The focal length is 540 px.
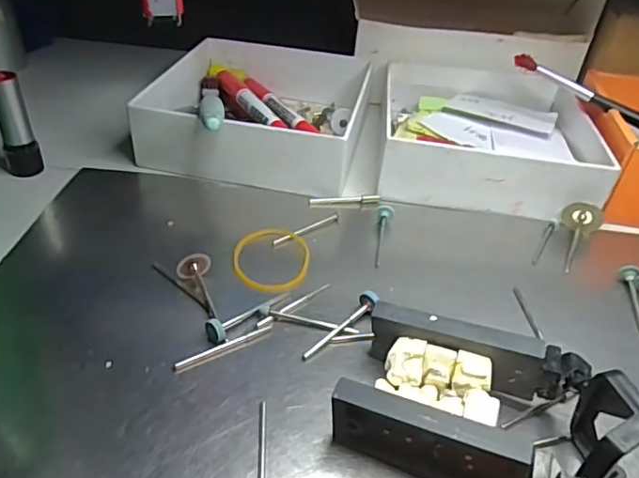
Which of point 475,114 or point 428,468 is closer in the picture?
point 428,468

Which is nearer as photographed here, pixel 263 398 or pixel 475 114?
pixel 263 398

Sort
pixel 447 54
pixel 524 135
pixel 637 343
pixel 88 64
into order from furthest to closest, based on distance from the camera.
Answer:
pixel 88 64 → pixel 447 54 → pixel 524 135 → pixel 637 343

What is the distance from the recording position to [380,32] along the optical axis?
403 millimetres

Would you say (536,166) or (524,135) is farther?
(524,135)

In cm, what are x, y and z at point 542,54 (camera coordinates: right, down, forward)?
(16.5, -13.6, 39.9)

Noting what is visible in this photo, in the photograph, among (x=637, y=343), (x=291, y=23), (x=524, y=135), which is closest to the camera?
(x=637, y=343)

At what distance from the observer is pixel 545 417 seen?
209 millimetres

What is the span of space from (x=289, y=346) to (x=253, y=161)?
0.419 feet

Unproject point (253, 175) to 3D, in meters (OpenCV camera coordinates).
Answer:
(-0.039, -0.038, 0.318)

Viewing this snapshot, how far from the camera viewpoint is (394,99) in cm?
42.1

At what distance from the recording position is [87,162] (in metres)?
0.337

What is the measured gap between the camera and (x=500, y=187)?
1.021 feet

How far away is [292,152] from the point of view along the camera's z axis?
306 millimetres

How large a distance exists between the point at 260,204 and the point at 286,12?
27.5cm

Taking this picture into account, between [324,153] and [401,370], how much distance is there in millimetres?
143

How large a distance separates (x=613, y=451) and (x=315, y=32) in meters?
0.492

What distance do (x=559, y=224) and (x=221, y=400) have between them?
0.218m

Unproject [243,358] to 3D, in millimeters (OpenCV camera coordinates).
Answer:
(-31, 49, 221)

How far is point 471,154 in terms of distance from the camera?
30.3 centimetres

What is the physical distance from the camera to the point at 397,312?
21.1 centimetres

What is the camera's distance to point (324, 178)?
1.024 feet

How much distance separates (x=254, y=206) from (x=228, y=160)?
1.88 inches
